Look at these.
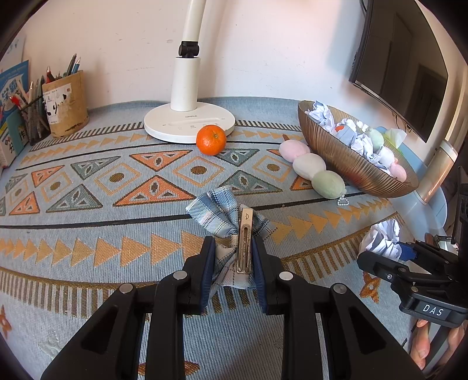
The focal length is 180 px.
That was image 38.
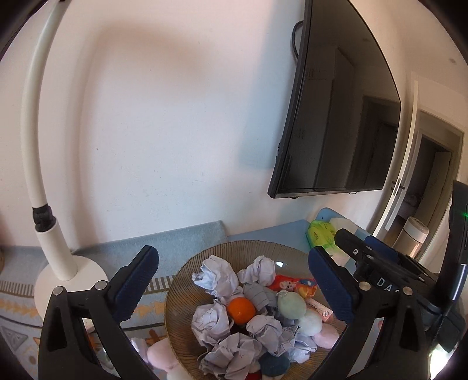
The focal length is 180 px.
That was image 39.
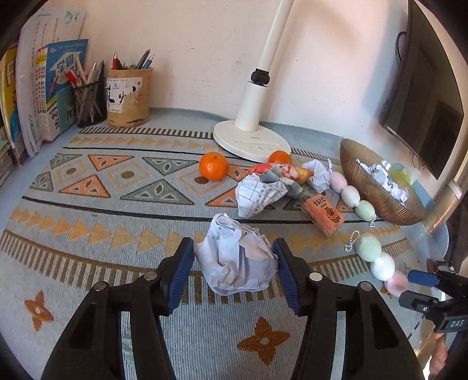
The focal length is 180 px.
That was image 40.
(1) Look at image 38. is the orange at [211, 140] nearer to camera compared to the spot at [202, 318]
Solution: no
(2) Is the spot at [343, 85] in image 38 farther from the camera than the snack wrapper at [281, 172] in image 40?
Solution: yes
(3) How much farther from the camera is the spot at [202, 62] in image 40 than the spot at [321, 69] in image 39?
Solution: 8.7 cm
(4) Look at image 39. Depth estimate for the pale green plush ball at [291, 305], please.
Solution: 17.7 cm
